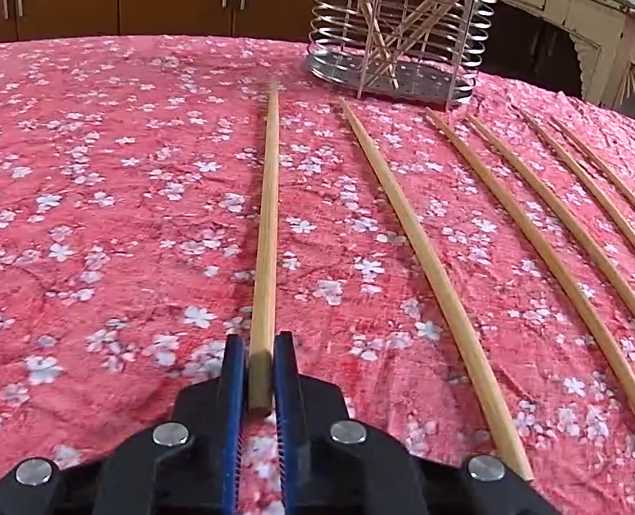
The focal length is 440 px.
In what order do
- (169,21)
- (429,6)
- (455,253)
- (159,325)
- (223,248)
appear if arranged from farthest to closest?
(169,21), (429,6), (455,253), (223,248), (159,325)

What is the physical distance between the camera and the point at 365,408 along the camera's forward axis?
126 millimetres

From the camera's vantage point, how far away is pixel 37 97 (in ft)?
0.822

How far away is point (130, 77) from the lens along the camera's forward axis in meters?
0.292

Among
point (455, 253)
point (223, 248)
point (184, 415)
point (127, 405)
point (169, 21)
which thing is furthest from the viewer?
point (169, 21)

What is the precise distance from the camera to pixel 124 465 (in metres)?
0.063

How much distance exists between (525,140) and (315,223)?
0.747 feet

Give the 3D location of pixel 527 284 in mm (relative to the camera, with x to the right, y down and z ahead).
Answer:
(95, 13, 184)

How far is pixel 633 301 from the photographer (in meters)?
0.181

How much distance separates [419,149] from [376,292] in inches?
5.30

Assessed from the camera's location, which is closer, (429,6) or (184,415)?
(184,415)

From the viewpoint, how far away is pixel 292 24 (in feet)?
4.256

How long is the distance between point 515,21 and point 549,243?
59.40 inches

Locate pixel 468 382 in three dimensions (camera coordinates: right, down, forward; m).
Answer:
(0.051, 0.041, 0.139)

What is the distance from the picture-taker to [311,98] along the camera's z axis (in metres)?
0.301

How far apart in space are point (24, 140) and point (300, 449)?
22.8 centimetres

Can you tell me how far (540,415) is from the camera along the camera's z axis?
13.2 cm

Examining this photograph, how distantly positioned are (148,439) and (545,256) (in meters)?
0.193

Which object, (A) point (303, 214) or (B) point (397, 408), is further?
(A) point (303, 214)

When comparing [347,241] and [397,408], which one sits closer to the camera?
[397,408]

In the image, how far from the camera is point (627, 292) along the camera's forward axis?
0.186 metres

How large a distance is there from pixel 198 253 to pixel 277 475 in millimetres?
89

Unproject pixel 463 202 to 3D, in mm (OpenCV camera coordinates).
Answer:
(77, -28, 225)
